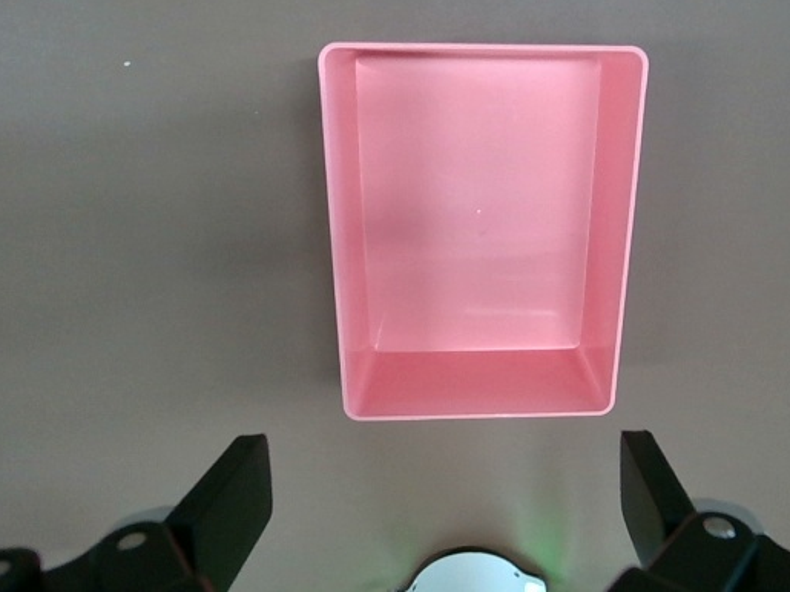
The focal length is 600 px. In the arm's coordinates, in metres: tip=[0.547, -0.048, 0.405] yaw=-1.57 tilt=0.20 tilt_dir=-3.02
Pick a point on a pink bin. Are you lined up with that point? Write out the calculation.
Pink bin: at (483, 161)
Where the gripper would land: (457, 152)
Offset right in the picture ~ 0.025 m
Offset up in the picture ~ -0.009 m
Picture right, in the arm's axes = (cos(yaw), sin(yaw)) = (cos(-1.57), sin(-1.57)) = (0.001, -1.000)
Picture up, in the arm's axes = (-sin(yaw), cos(yaw)) = (1.000, 0.001)
Move = offset right * picture right + offset up * picture up = 0.025 * (0.001, -1.000) + (-0.009) * (1.000, 0.001) = (-0.009, -0.025) m
New position = tip + move = (0.547, -0.048) + (-0.009, -0.025) = (0.538, -0.073) m
Length of the move = sqrt((-0.009)**2 + (-0.025)**2) = 0.027 m
Lined up (within 0.02 m)? 0.027 >= 0.02, so no
